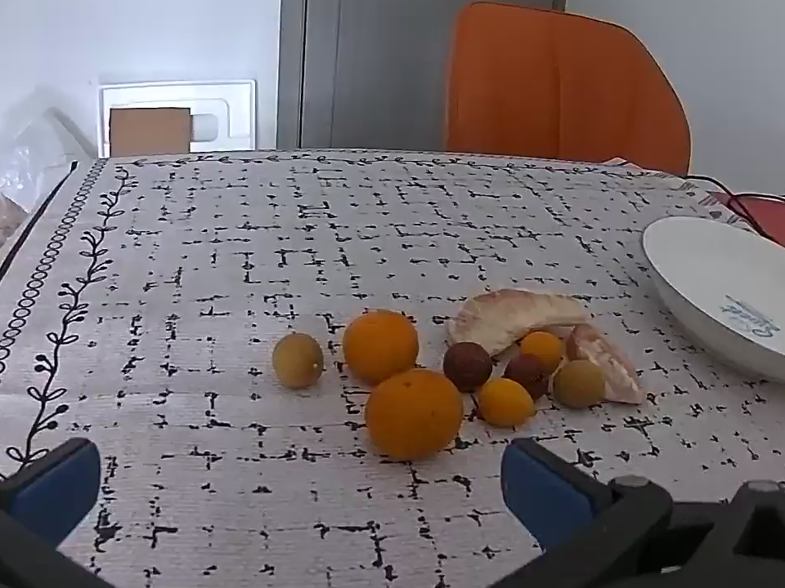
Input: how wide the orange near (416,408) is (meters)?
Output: 0.044m
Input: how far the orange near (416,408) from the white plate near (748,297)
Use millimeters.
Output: 334mm
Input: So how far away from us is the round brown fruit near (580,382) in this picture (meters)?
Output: 0.288m
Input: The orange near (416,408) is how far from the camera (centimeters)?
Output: 25.2cm
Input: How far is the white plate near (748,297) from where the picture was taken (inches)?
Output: 15.2in
